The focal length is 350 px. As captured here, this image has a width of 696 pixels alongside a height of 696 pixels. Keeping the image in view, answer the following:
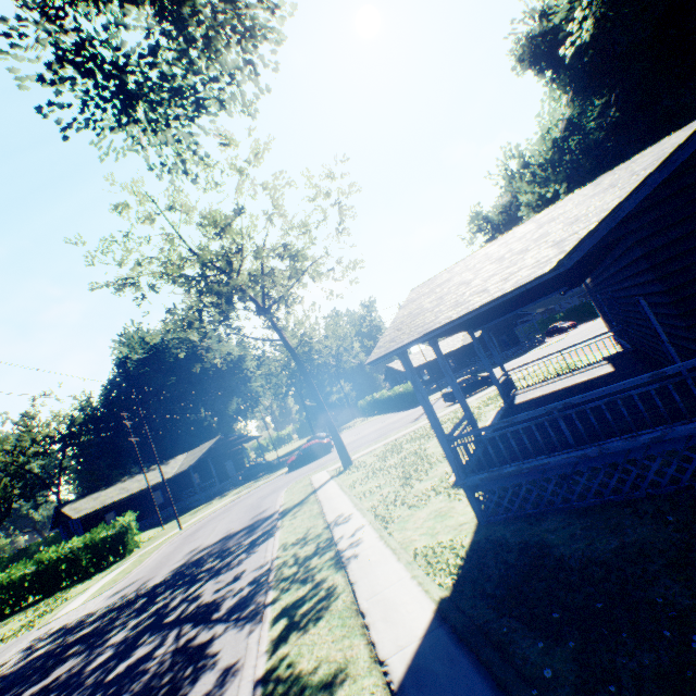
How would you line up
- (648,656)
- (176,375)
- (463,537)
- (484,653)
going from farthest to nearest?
(176,375) → (463,537) → (484,653) → (648,656)

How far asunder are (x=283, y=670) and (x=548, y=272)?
8.38 metres

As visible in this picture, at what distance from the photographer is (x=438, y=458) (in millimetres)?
15078

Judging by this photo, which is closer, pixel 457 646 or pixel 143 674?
pixel 457 646

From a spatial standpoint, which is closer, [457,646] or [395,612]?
[457,646]

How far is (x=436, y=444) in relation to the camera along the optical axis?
17859 millimetres

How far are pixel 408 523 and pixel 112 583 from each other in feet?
62.2

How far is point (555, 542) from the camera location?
6285 mm

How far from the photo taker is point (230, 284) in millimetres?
19406

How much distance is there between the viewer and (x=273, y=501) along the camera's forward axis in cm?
2225

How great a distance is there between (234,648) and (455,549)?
524cm

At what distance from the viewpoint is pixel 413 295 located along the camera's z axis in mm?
12352

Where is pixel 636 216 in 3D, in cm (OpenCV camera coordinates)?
(499, -226, 601)

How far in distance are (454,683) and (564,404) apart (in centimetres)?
501

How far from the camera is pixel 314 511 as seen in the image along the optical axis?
49.5ft

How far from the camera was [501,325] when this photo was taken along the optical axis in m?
51.3

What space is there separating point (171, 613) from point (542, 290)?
15741mm

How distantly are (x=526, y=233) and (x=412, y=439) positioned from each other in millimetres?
14926

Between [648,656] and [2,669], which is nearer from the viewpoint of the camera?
[648,656]

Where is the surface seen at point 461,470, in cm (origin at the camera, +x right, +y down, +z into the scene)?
(268, 289, 822)

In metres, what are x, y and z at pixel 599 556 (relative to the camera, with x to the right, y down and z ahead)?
(3.96, 3.28, 5.48)

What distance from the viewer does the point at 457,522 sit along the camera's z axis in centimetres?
864

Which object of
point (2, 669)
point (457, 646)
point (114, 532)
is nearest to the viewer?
point (457, 646)
